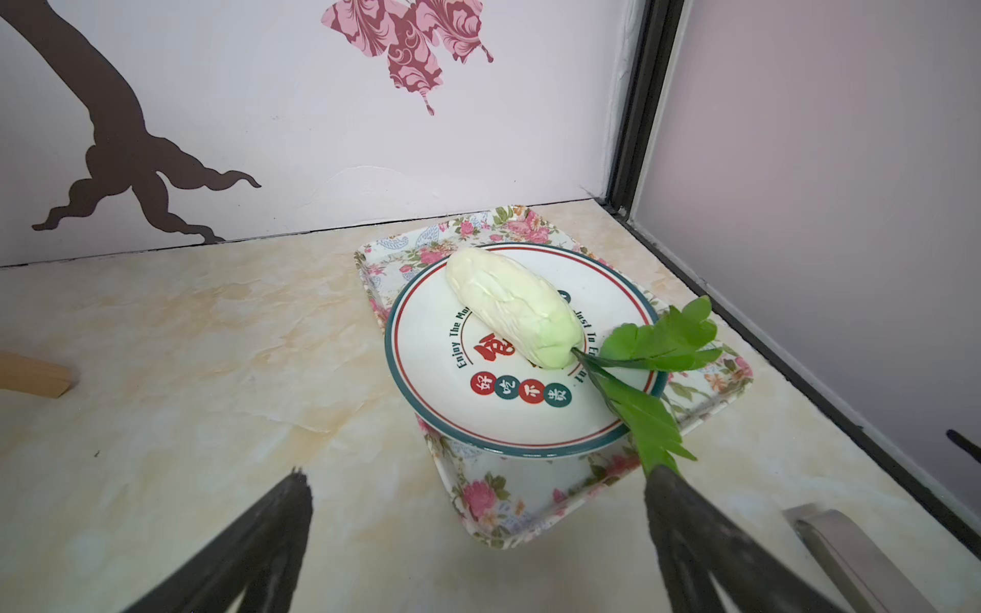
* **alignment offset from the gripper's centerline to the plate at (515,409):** 2 cm right, 8 cm down
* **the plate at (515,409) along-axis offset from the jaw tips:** 11 cm
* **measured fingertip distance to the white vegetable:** 17 cm
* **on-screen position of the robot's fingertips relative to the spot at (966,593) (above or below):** above
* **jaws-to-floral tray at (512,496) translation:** 2 cm right, 9 cm down, 6 cm forward
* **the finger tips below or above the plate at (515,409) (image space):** below
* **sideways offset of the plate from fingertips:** 2 cm right
